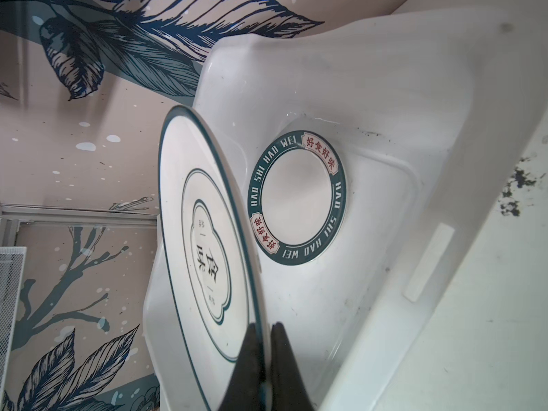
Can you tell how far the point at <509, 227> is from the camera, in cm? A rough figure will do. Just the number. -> 20
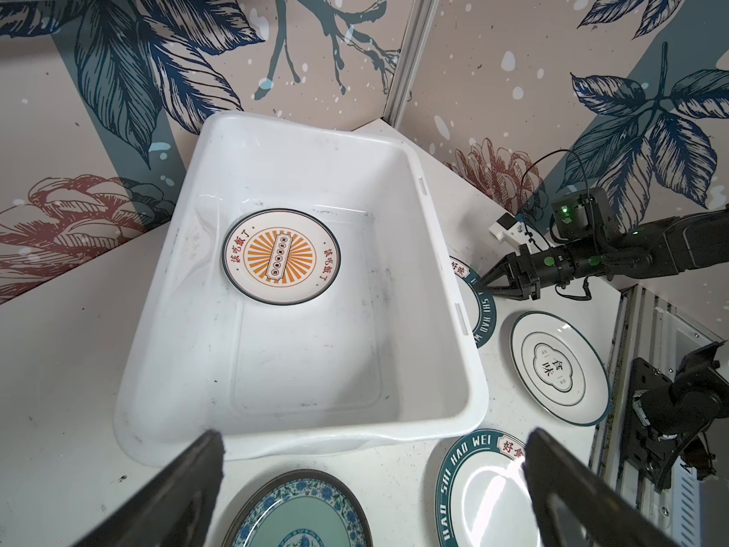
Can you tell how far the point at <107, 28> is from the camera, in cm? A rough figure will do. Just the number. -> 33
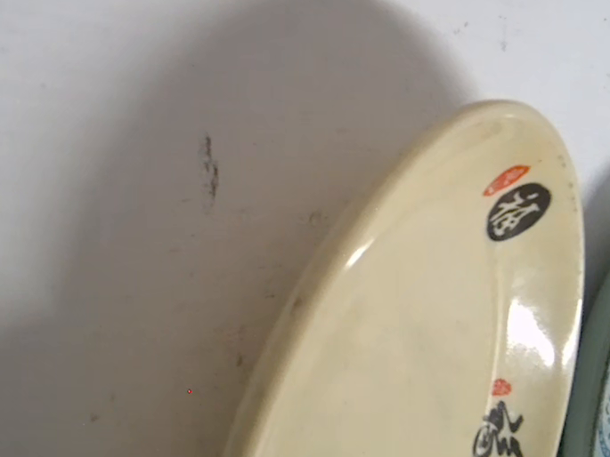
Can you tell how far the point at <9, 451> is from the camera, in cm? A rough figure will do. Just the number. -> 8
